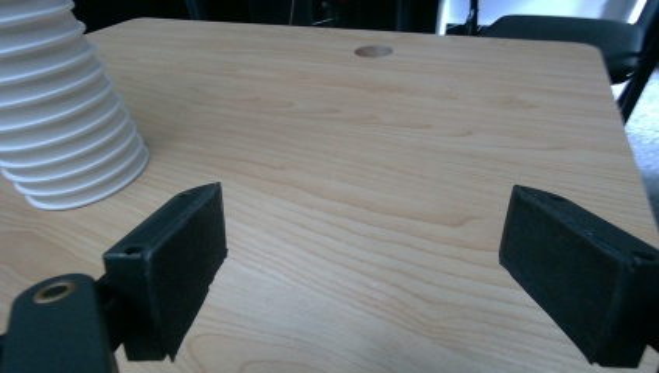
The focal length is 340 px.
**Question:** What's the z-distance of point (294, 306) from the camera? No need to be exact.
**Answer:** 17 cm

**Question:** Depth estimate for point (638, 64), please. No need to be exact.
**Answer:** 75 cm

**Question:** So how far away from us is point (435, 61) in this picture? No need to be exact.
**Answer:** 40 cm

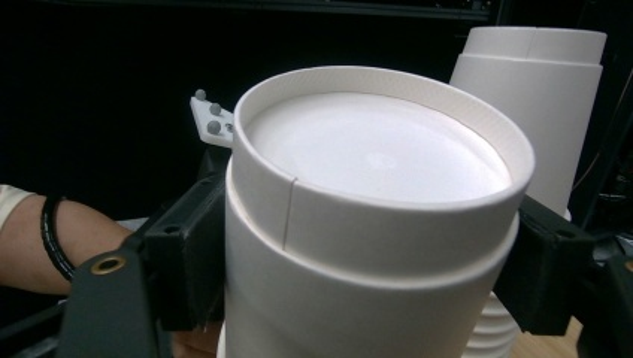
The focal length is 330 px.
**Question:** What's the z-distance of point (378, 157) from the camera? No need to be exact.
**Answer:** 7 cm

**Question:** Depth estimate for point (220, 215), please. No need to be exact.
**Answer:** 8 cm

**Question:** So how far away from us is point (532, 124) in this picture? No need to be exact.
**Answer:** 16 cm

